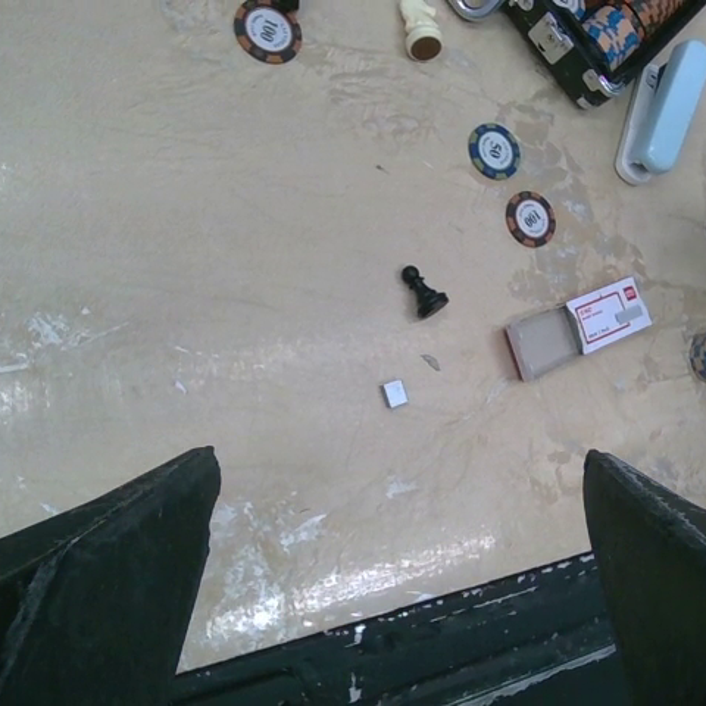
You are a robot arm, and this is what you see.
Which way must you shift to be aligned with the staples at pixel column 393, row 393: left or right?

Left

